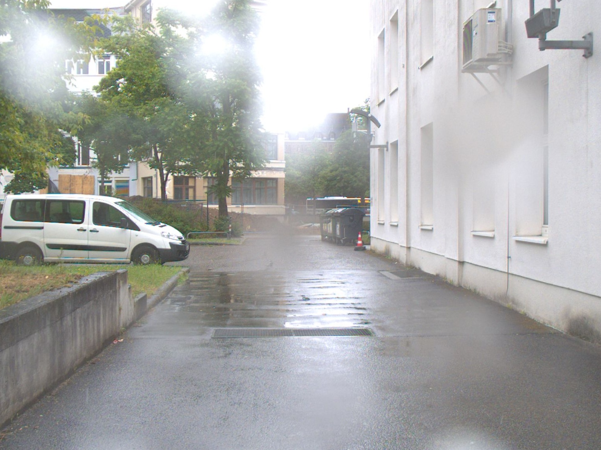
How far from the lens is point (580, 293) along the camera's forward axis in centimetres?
839

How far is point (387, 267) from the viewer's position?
17.1 meters

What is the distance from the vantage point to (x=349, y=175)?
245 feet

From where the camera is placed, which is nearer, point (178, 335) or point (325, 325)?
point (178, 335)

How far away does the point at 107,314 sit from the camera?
7.58m

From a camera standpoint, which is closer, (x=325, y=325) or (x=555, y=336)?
(x=555, y=336)

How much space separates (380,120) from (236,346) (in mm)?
15017

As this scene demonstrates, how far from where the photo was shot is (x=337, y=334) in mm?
8684

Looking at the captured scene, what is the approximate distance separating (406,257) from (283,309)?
7528 millimetres

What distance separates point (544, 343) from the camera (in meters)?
7.93

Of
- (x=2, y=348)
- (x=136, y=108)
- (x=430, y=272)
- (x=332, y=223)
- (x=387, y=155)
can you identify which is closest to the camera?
(x=2, y=348)

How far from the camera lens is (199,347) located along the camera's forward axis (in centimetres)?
775

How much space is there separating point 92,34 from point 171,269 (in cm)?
869

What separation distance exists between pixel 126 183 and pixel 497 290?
58239 mm

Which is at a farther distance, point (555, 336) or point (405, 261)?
point (405, 261)

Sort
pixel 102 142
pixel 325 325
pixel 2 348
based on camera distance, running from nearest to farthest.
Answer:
pixel 2 348, pixel 325 325, pixel 102 142

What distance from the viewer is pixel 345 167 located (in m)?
75.4

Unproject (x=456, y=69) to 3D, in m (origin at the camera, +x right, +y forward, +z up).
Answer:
(3.01, 13.02, 2.87)

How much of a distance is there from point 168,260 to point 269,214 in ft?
161

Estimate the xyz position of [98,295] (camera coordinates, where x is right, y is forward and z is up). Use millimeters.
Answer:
(-2176, 7116, -728)

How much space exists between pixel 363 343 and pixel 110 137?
28085 millimetres

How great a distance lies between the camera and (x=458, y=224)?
42.5 ft

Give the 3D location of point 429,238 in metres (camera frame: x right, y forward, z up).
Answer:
(2.96, 15.55, -0.29)
